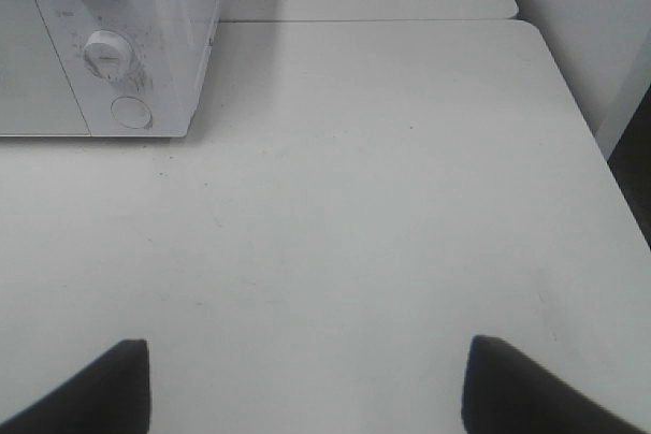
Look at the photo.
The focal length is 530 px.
Is the gripper going to be short of the button seen at [131, 113] even after moving 40 inches in the direction it points?
nope

In the wrist view, how should the gripper be shifted to sit in line with the knob seen at [107, 53]?
6.0 inches to the left, 2.2 inches up

Before grasping the button seen at [131, 113], what lateral and vertical alignment move is needed?
6.1 inches to the left, 0.0 inches up

how far do the fingers have to go forward to get to the knob seen at [107, 53]
14.2 inches

